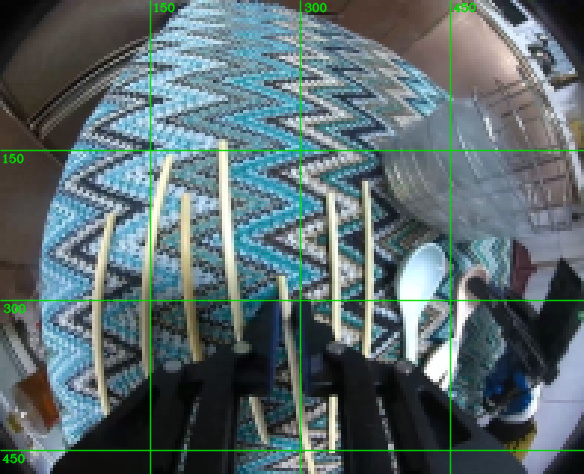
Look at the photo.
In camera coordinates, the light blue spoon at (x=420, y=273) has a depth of 13.6 centimetres.
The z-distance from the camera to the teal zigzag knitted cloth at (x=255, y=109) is 12.8 centimetres.
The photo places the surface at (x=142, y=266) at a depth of 9.9 centimetres.
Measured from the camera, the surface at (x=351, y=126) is 15.1 centimetres away.
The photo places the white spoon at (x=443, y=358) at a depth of 15.3 centimetres.
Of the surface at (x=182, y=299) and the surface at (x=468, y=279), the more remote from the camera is the surface at (x=468, y=279).
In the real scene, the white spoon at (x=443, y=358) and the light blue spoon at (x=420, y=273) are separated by 10.4 centimetres, point to point.
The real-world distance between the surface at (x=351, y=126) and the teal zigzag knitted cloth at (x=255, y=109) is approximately 7.4 centimetres.
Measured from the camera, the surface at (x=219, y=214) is 11.5 centimetres away.
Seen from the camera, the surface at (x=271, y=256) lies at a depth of 12.2 centimetres.
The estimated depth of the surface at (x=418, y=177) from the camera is 12.6 centimetres.
